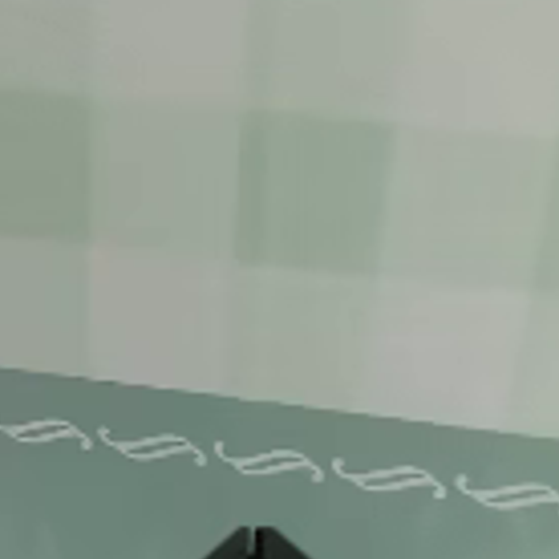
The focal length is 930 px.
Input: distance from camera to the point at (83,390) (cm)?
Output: I'd estimate 28.5 cm.
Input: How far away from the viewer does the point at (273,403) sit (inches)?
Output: About 11.0 in from the camera.
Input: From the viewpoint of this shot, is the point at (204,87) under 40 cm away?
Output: Yes.
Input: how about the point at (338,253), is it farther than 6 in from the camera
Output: Yes.
